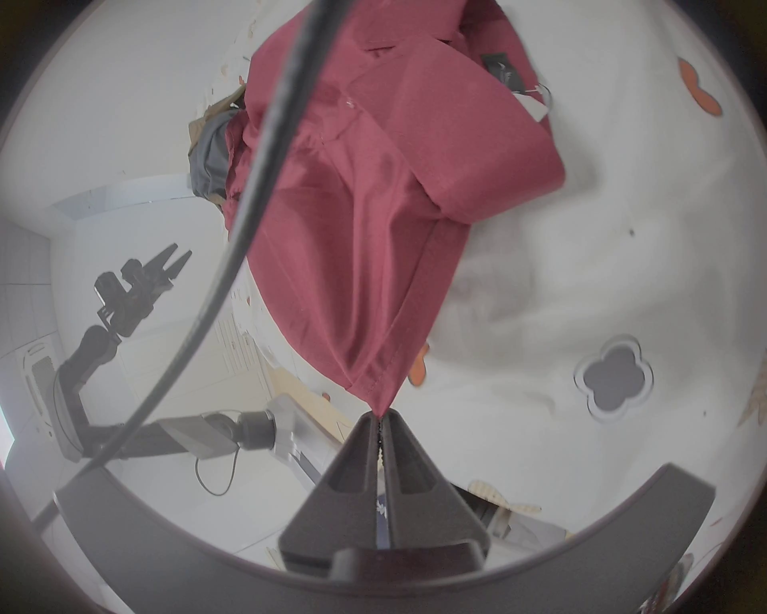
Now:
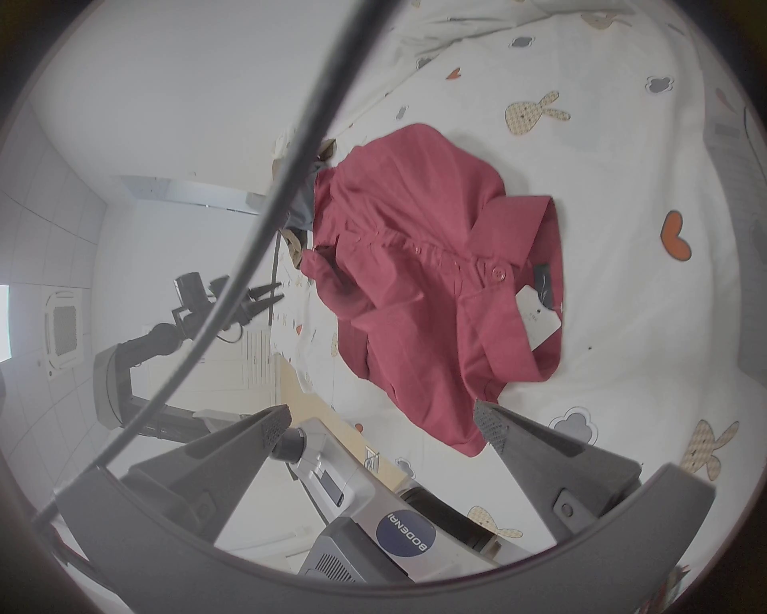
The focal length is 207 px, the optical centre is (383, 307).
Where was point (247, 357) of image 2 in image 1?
[225, 344]
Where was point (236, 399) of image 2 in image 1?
[227, 389]
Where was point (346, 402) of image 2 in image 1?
[307, 369]
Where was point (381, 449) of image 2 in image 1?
[352, 419]
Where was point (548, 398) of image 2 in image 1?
[570, 323]
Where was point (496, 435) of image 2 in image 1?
on the gripper
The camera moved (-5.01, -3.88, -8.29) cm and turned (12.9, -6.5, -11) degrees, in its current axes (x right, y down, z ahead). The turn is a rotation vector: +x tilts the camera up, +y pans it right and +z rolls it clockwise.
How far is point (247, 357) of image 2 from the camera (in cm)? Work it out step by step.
In image 1: (225, 344)
Lens distortion: too large to triangulate
Depth by eye ≈ 241.1 cm
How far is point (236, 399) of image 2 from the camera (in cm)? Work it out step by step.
In image 1: (227, 389)
Lens distortion: too large to triangulate
Depth by eye ≈ 227.0 cm
